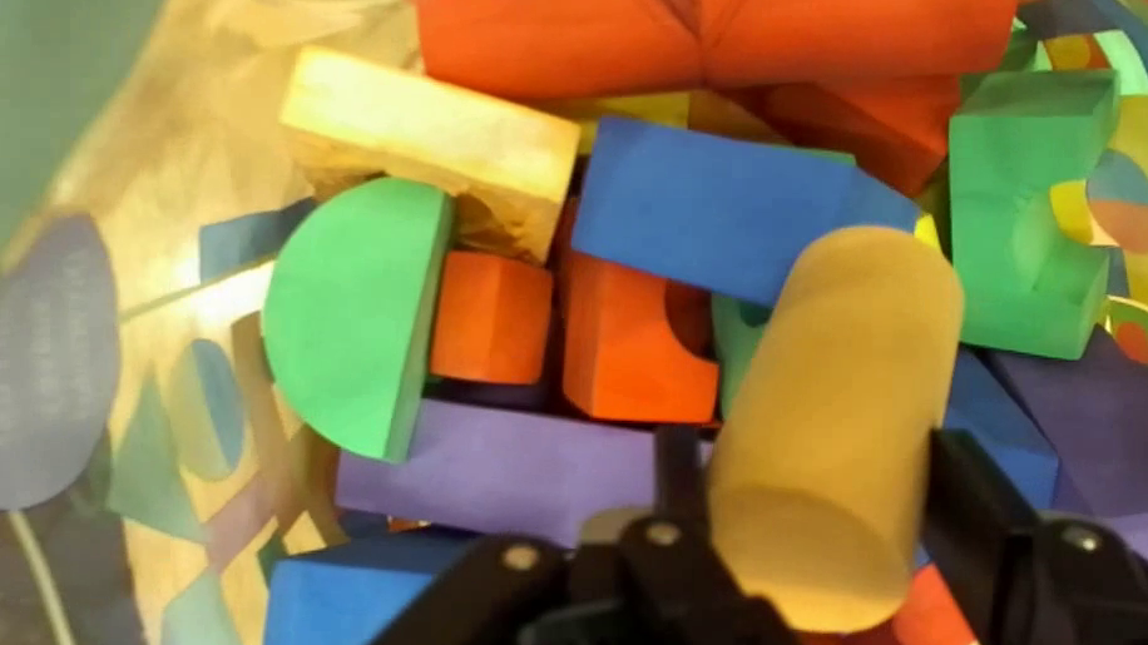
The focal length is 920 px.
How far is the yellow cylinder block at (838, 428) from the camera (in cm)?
16.5
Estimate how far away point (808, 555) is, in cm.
15.6
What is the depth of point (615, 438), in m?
0.278
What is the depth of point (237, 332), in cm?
25.7
